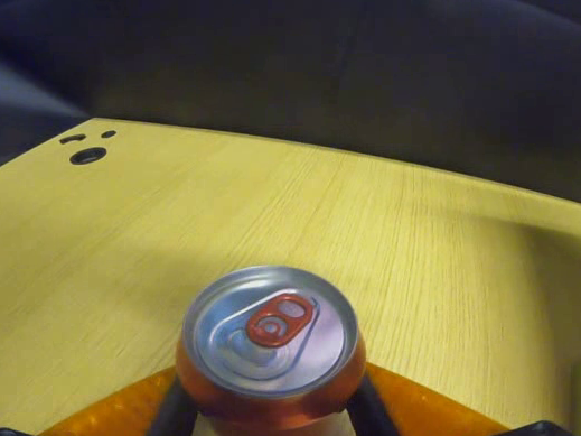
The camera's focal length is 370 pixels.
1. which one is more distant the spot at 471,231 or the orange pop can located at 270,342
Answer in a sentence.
The spot at 471,231 is deeper.
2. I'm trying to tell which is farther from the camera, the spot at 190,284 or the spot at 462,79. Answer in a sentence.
The spot at 462,79 is the farther one.
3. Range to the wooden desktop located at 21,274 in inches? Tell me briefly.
Roughly 10 inches.
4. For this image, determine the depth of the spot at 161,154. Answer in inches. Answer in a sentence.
The camera is 18 inches from the spot at 161,154.
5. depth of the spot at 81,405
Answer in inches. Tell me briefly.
Close to 7 inches.
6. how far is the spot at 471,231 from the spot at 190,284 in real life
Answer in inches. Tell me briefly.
roughly 11 inches
